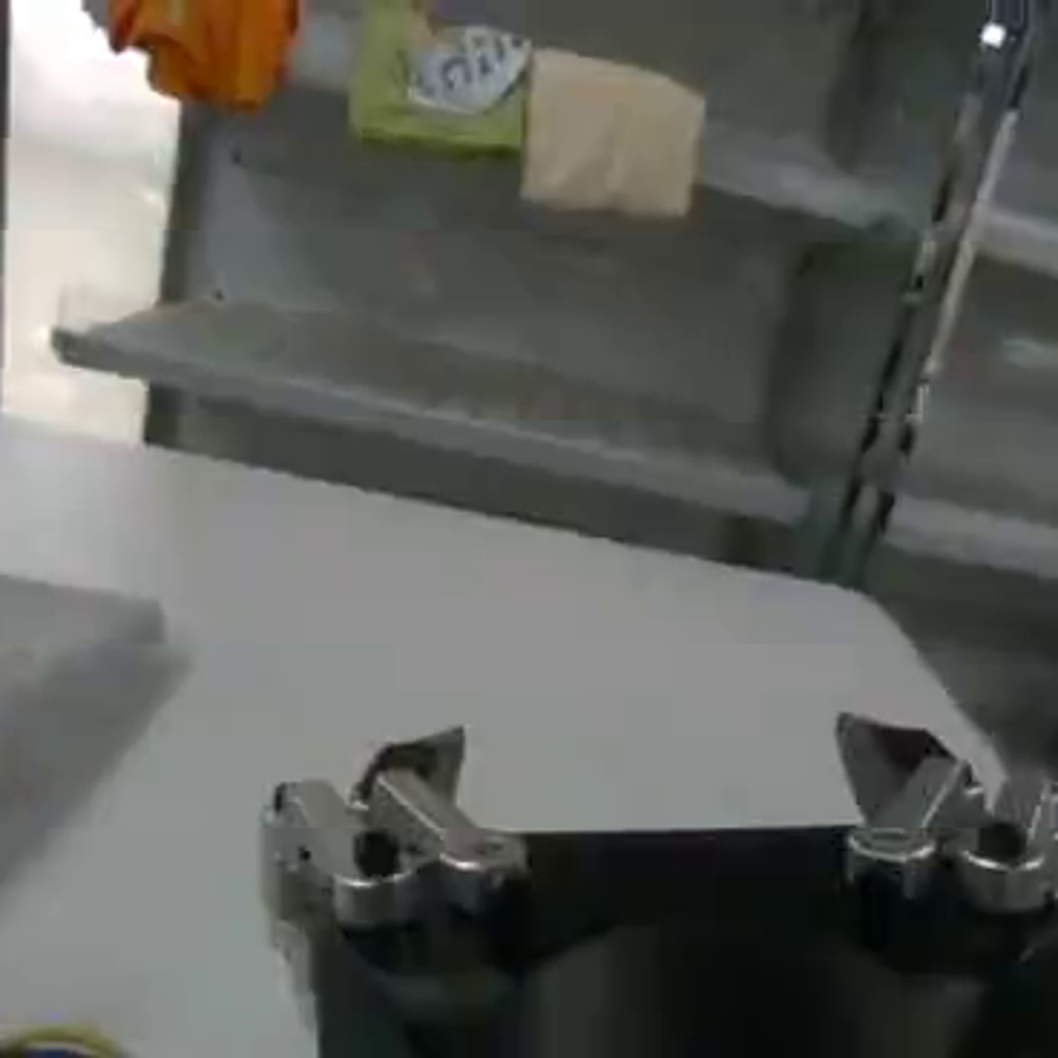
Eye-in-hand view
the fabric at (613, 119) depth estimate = 104.9 cm
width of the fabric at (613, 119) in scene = 18.4 cm
